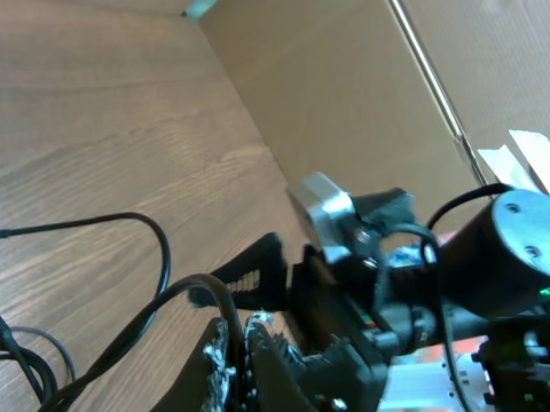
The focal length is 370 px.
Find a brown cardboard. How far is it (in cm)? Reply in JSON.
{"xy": [316, 56], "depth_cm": 93.0}
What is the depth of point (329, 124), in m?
0.974
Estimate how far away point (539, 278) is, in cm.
18.0
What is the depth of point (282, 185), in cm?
104.4
